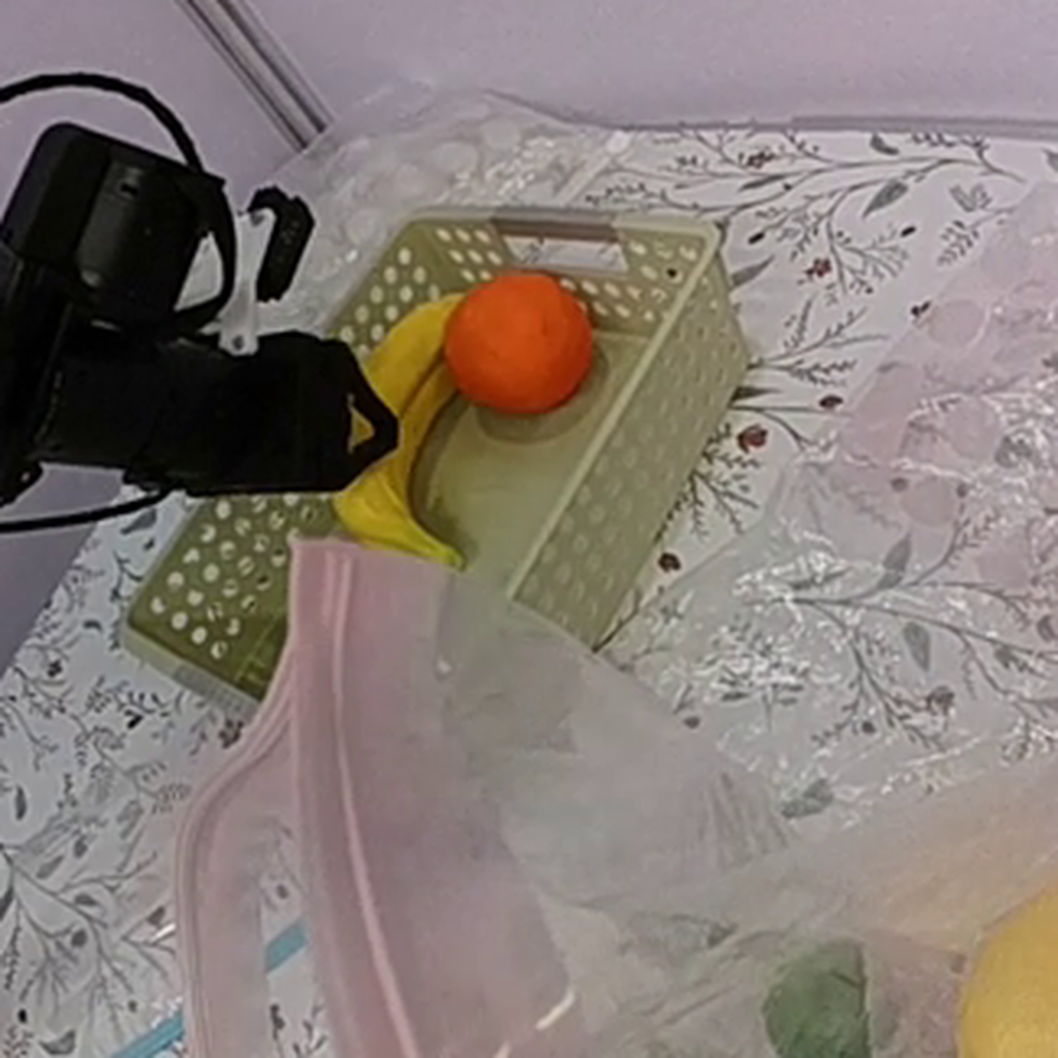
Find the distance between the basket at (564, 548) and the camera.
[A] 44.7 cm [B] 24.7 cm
[A] 44.7 cm

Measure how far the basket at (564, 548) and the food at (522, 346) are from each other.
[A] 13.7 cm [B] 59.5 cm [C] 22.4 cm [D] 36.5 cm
[A] 13.7 cm

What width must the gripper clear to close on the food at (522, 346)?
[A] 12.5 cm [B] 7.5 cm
[B] 7.5 cm

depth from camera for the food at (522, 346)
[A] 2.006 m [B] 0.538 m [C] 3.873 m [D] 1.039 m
[B] 0.538 m

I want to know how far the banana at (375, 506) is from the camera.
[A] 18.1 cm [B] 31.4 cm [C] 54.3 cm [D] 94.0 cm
[C] 54.3 cm

